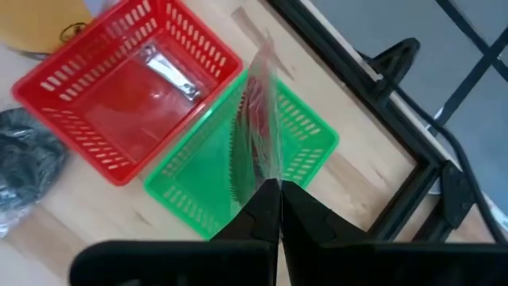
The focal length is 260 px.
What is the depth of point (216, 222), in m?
0.27
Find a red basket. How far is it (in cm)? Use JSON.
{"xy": [85, 92], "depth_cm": 25.3}
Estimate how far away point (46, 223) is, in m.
0.24
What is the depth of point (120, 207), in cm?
25.5
